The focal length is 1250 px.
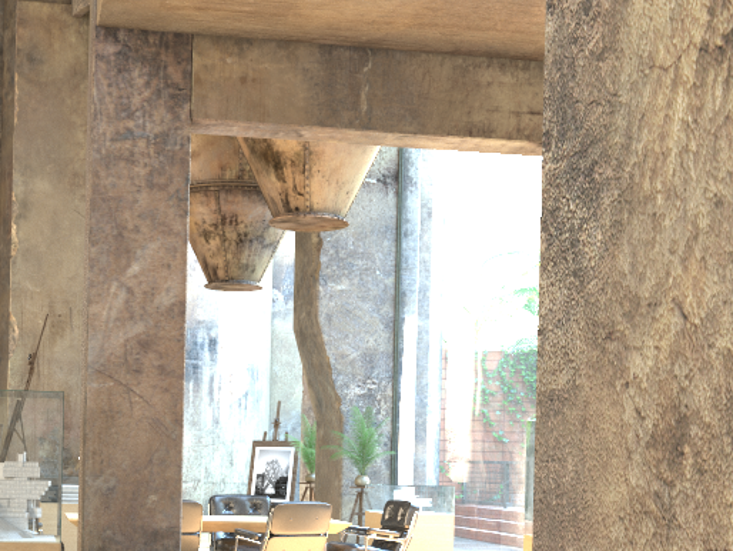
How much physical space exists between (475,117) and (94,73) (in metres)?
2.46

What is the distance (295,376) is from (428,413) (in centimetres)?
680

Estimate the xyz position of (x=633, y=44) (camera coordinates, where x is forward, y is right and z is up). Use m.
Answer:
(1.16, 0.23, 0.19)

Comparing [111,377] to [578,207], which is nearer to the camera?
[578,207]

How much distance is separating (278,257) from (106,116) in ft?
52.6

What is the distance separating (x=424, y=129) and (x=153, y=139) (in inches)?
69.0

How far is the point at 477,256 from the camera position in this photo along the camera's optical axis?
43652 millimetres

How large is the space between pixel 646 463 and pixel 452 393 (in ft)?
102

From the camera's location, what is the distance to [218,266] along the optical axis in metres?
17.2

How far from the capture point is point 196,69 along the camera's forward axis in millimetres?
8057

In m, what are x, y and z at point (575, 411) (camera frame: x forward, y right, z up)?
(1.20, 0.20, -0.13)

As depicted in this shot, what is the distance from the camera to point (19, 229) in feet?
47.3

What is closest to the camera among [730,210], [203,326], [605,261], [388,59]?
[730,210]

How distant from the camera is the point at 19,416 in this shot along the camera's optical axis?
57394mm

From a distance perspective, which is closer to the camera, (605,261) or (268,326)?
(605,261)

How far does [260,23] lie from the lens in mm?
7917

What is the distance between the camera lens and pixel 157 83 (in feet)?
26.2

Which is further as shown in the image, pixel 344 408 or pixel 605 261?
pixel 344 408

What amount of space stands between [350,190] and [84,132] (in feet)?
12.2

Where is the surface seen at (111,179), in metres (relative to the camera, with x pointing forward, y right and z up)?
(7.82, -1.57, 0.60)

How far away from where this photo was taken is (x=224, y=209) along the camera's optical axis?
55.7 feet

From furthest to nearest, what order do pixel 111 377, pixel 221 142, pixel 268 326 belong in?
1. pixel 268 326
2. pixel 221 142
3. pixel 111 377

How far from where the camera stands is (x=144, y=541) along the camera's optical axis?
7.54 m
